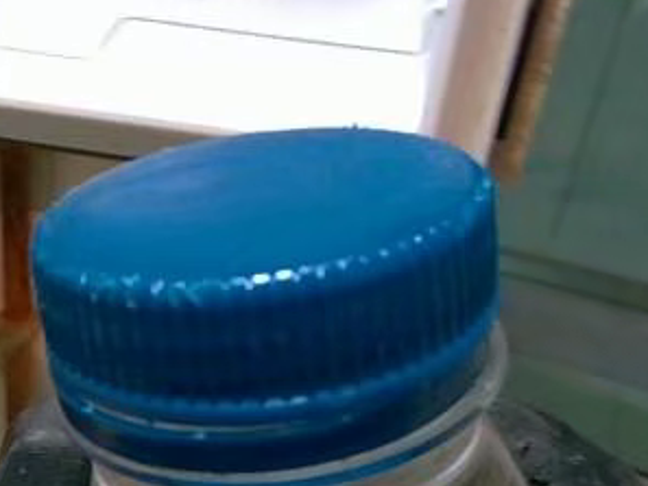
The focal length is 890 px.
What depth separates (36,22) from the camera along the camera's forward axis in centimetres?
56.5

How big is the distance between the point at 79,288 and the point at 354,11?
48.6cm

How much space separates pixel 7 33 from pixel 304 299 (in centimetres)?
56.1

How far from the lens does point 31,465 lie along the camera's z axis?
0.07 meters

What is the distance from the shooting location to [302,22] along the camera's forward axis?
0.53 metres

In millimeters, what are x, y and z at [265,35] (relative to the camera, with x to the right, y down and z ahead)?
(-36, -122, 542)

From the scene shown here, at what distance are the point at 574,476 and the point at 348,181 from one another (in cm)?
3.0

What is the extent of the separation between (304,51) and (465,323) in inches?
19.39

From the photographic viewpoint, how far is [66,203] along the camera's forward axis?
0.238 ft

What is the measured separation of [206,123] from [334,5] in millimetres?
99

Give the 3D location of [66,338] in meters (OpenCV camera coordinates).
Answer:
(-0.018, 0.007, 0.061)

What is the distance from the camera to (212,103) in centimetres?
54.7

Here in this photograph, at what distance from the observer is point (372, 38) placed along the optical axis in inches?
20.69

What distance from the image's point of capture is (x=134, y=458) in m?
0.06

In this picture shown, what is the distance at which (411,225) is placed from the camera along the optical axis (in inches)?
2.41

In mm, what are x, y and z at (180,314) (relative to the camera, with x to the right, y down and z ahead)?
(-9, 5, 56)

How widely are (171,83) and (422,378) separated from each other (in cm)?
51.6

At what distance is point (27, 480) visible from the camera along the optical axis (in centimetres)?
6.8
